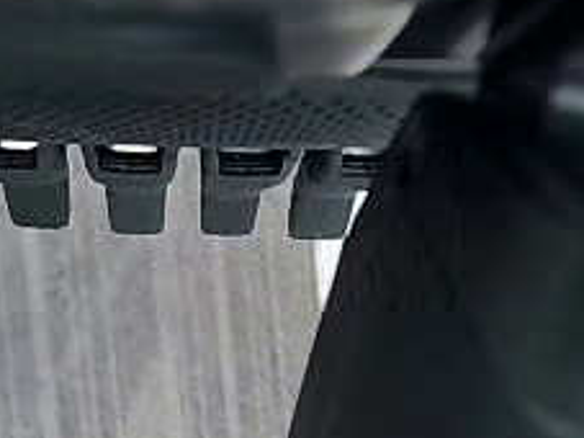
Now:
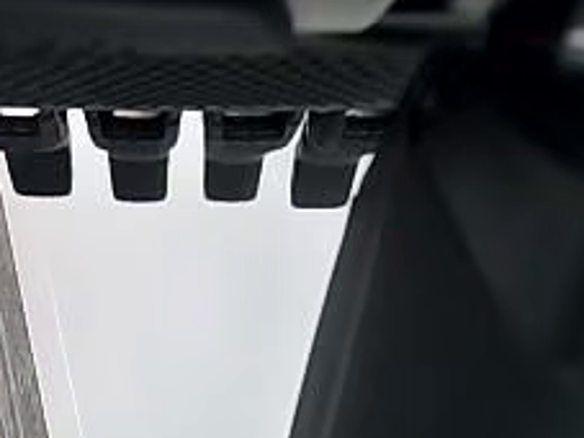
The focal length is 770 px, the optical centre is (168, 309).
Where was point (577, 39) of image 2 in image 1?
moved
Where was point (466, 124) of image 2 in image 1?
on the gripper
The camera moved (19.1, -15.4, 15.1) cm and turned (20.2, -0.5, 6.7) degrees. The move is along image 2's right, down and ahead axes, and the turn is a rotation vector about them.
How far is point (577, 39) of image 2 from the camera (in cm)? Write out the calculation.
Match in image 1: it moved, so can't triangulate
Estimated depth ≈ 5.0 cm
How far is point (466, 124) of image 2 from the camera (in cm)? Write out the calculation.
Match in image 1: it moves with the camera, so can't triangulate
Estimated depth ≈ 5.4 cm
